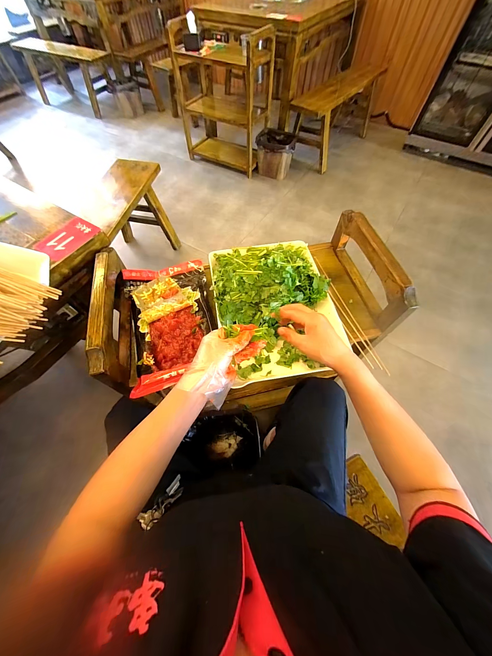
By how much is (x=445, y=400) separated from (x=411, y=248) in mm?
802

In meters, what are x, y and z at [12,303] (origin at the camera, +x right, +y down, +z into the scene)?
(-0.347, -0.036, 0.356)

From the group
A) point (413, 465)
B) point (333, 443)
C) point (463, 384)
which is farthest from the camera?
point (463, 384)

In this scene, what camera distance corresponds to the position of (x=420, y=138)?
5.551 ft

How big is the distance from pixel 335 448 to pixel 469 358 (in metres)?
0.905

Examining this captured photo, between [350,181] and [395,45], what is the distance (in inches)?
41.72

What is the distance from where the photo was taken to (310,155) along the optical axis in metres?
1.743

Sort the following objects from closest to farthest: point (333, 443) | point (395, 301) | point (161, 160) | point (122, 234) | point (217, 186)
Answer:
point (395, 301) → point (333, 443) → point (122, 234) → point (217, 186) → point (161, 160)

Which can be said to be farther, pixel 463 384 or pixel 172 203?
pixel 172 203

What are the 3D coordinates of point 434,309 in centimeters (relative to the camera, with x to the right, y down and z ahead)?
(88.4, -8.5, 112.5)

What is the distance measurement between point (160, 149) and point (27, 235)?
2.097 meters

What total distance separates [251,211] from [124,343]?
1.377 meters

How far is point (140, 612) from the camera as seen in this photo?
0.177 meters

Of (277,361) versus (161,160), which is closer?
(277,361)

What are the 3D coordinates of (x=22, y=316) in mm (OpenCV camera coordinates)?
(-332, -17, 355)

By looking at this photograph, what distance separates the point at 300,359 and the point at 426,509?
0.271 metres

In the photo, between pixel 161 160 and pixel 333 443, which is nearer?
pixel 333 443

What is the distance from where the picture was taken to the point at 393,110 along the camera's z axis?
1933mm

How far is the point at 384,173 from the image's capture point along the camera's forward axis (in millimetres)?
1757

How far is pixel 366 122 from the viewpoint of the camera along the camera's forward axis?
1.851 m

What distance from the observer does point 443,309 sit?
44.02 inches

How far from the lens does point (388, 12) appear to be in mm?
1688

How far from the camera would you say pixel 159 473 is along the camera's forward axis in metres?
0.327
